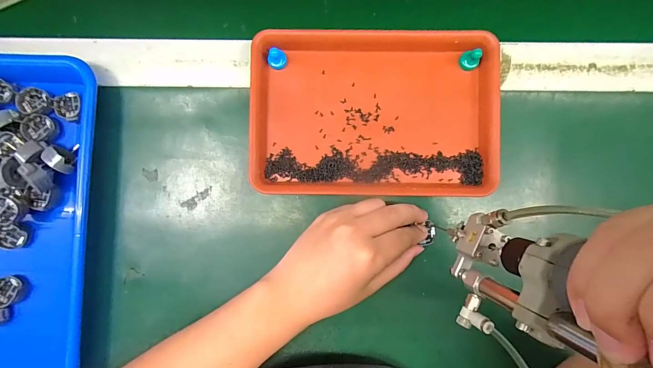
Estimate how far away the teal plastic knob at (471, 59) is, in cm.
30.9
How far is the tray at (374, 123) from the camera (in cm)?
31.3
